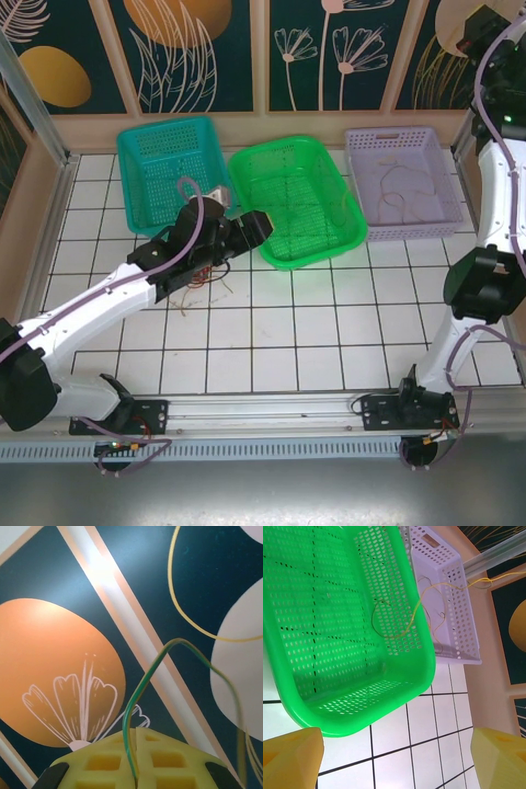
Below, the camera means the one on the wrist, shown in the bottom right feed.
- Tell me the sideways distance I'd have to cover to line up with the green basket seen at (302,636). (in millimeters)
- 135 millimetres left
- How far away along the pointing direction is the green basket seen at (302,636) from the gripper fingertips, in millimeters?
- 225 millimetres
